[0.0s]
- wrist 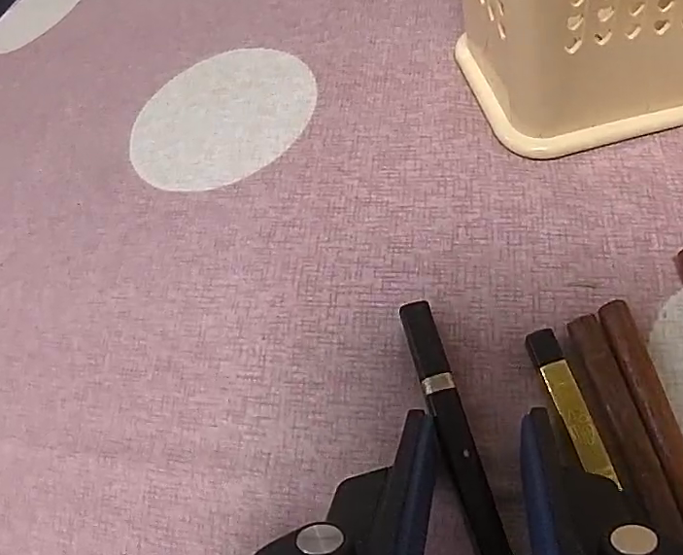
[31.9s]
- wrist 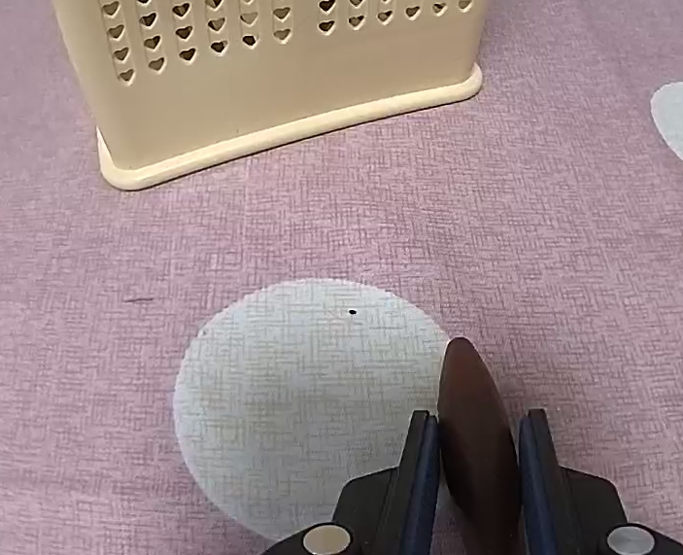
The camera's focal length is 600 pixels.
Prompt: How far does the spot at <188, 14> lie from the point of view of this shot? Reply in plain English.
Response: The range from the camera to the spot at <188, 14> is 14.1 cm.

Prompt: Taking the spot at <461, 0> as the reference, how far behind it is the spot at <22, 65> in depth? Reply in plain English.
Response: Taking the spot at <461, 0> as the reference, the spot at <22, 65> is farther away by 5.5 cm.

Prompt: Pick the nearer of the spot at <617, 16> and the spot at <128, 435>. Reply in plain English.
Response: Between the spot at <617, 16> and the spot at <128, 435>, the lens is nearest to the spot at <128, 435>.

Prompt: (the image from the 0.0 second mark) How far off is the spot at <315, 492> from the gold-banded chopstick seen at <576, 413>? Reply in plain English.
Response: The distance of the gold-banded chopstick seen at <576, 413> from the spot at <315, 492> is about 6.1 cm.

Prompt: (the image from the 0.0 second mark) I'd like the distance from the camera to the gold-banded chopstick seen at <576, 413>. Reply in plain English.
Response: Along the camera's viewing axis, the gold-banded chopstick seen at <576, 413> is 11.8 cm out.

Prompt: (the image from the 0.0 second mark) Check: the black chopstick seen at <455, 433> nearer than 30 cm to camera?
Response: yes

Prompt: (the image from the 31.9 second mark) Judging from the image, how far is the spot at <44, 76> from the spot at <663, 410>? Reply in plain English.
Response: The 3D distance between the spot at <44, 76> and the spot at <663, 410> comes to 25.1 cm.

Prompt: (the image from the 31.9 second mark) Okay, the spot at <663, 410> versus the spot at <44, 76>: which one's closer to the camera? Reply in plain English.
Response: Of the spot at <663, 410> and the spot at <44, 76>, nearest the camera position is the spot at <663, 410>.

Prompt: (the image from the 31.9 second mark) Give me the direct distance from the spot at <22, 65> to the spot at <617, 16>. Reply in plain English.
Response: Measured in 3D, the distance from the spot at <22, 65> to the spot at <617, 16> is 27.2 cm.

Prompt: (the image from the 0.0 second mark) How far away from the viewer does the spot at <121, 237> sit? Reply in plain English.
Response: The depth of the spot at <121, 237> is 18.2 cm.

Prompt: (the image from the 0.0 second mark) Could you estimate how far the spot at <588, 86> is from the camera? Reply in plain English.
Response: The spot at <588, 86> is at a depth of 14.2 cm.

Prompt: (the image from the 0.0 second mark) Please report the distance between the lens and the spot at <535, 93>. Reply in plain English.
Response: The spot at <535, 93> has a depth from the camera of 14.4 cm.

